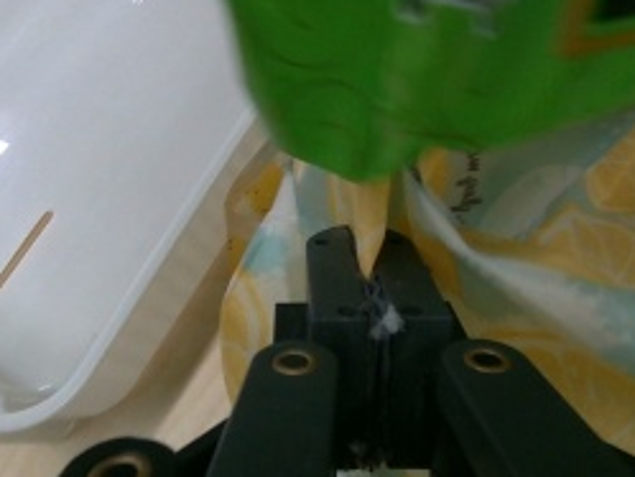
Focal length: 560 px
Operator: Could you estimate how far the surface at 552,360 is from the camera? No need to be exact.
Robot: ~9 centimetres.
Operator: How far would I have to move to get from the surface at 118,243 to the surface at 212,363 in a straight line? No need to be exact.
Robot: ~6 centimetres.
Operator: whats closer to the camera the surface at 228,450 or the surface at 325,190
Robot: The surface at 228,450.
Operator: Which of these is closer to the viewer: the surface at 42,42 or the surface at 118,243?
Robot: The surface at 118,243.
Operator: How do the surface at 184,90 and the surface at 212,363 compare, which is closer to the camera?
Robot: The surface at 212,363.
